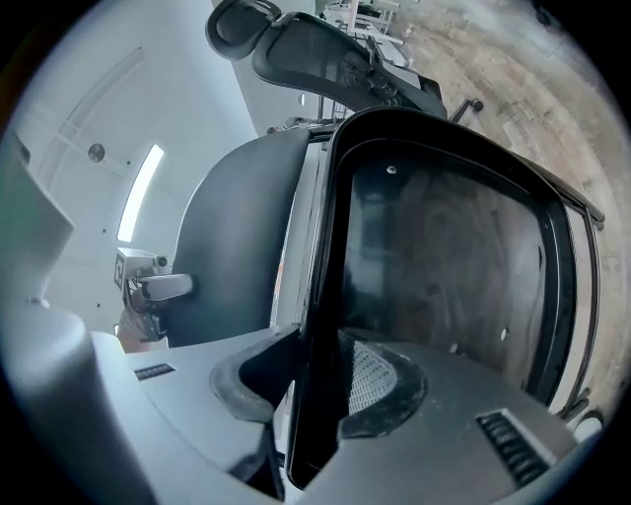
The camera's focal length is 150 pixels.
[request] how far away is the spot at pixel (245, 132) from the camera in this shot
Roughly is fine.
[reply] 2.2 metres
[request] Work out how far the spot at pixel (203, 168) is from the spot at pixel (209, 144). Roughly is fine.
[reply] 0.5 metres
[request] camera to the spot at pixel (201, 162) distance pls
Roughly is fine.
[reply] 2.4 metres
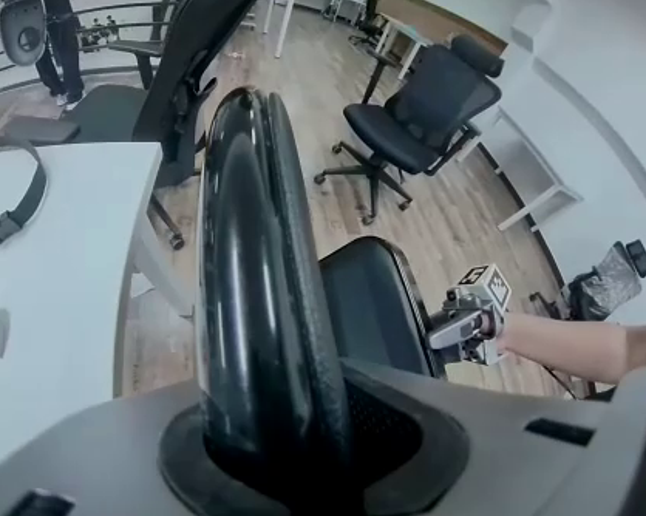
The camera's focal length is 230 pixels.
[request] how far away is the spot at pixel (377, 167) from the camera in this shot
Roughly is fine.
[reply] 1.4 metres
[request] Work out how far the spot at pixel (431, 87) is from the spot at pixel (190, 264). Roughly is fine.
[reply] 1.6 metres
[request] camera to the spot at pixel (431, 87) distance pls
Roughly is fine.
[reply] 1.1 metres
